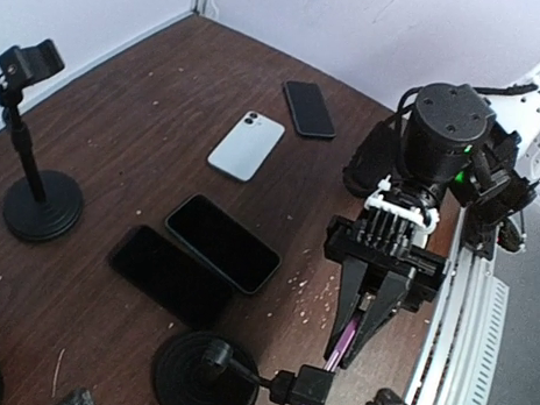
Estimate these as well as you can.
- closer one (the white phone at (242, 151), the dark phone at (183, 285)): the dark phone
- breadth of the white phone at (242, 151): 7 cm
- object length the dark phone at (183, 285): 15 cm
